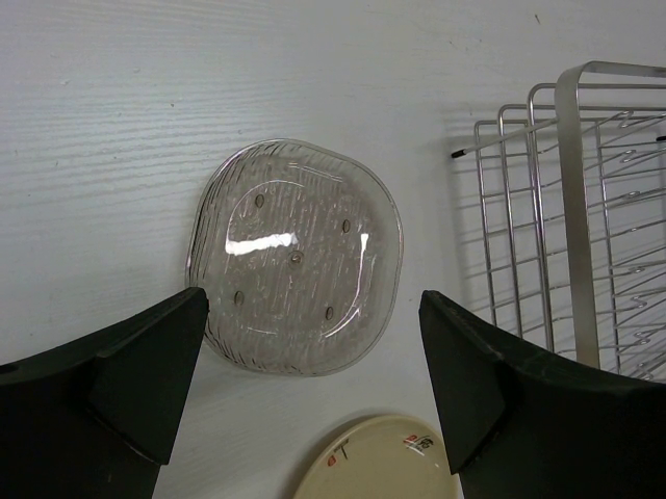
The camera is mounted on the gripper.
How far forward is the translucent plate seen at (297, 255), measured from the fingertips along where the gripper points?
A) 9.0 centimeters B) 25.1 centimeters C) 15.0 centimeters D) 5.4 centimeters
A
Looking at the image, is the translucent plate seen at (297, 255) situated on the gripper's left or right?
A) left B) right
A
